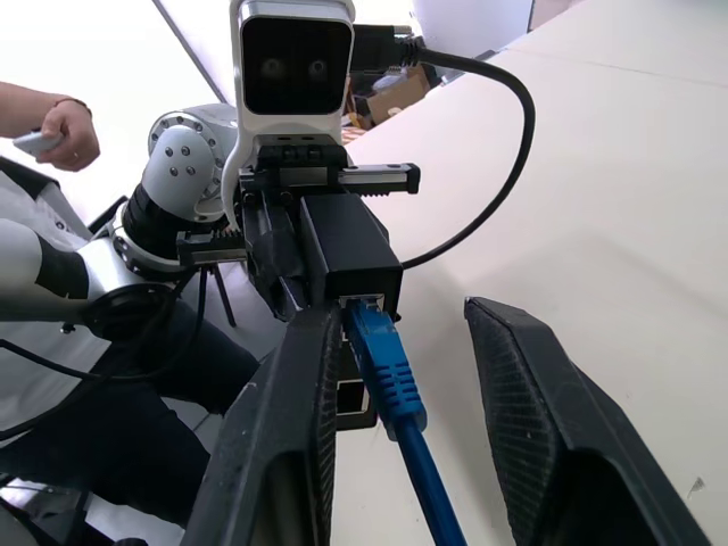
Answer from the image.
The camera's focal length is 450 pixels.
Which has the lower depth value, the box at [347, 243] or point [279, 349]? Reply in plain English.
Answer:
From the camera's viewpoint, the closer of the box at [347, 243] and point [279, 349] is point [279, 349].
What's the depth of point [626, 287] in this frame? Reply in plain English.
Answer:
The camera sees point [626, 287] at a depth of 23.6 cm.
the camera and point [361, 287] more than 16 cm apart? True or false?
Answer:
false
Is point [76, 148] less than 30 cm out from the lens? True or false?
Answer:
false
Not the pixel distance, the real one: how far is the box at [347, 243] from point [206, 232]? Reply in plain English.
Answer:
The 3D distance between the box at [347, 243] and point [206, 232] comes to 21.1 cm.
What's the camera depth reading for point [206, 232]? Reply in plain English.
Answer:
The camera is separated from point [206, 232] by 30.8 cm.
